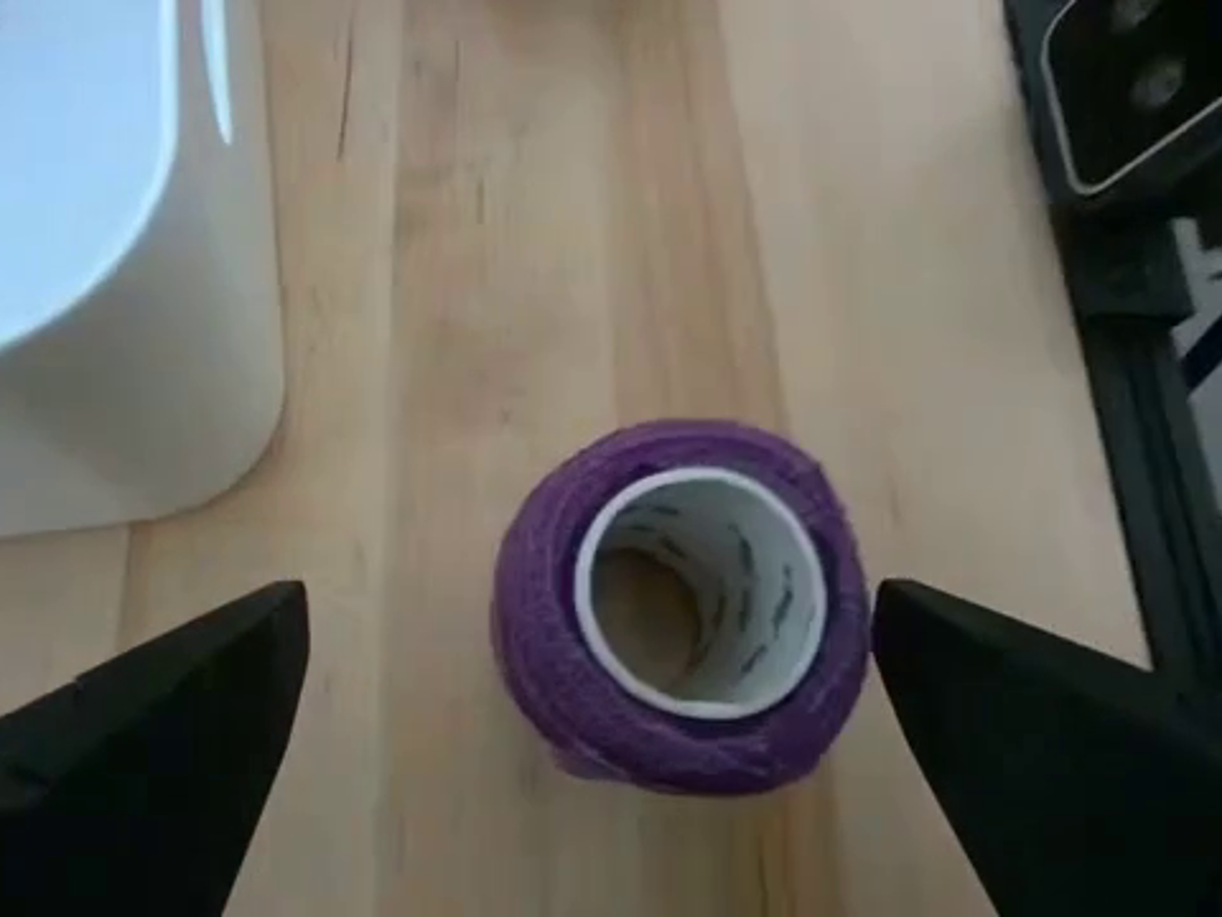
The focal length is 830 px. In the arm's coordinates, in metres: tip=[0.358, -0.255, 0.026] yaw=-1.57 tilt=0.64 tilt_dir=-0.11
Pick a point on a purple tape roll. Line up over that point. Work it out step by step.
Purple tape roll: pixel (681, 599)
Spot straight below the gripper: (597, 610)
Offset right in the picture ≈ 0.022 m
Offset up in the picture ≈ 0.006 m
Picture right, in the arm's axes = (cos(yaw), sin(yaw)) = (cos(-1.57), sin(-1.57)) = (0.001, -1.000)
Picture up, in the arm's axes = (-sin(yaw), cos(yaw)) = (1.000, 0.001)
Move = offset right · picture right + offset up · picture up = 0.022 · (0.001, -1.000) + 0.006 · (1.000, 0.001) = (0.006, -0.022) m
Target = tip + move = (0.358, -0.255) + (0.006, -0.022) = (0.364, -0.277) m
Length of the move = √(0.006² + (-0.022)²) = 0.023 m
Lined up before the move (within 0.02 m)? 0.023 ≥ 0.02, so no
